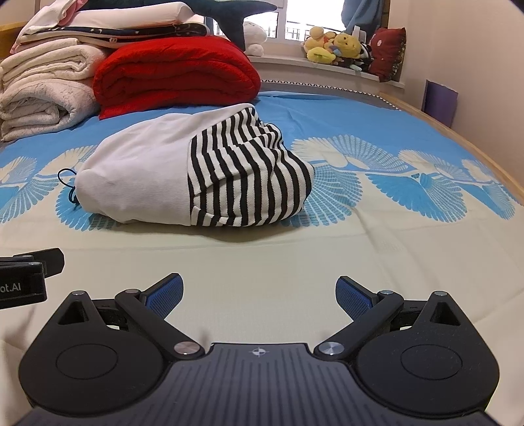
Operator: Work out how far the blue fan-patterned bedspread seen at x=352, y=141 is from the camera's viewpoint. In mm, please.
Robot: 565
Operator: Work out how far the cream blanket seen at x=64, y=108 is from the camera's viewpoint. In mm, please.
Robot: 587
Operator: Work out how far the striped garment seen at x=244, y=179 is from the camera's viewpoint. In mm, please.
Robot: 274
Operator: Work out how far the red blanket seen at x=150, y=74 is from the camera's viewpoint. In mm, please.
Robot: 611
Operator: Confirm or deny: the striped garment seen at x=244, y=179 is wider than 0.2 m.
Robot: No.
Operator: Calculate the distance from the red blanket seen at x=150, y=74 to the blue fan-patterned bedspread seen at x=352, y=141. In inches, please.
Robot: 25
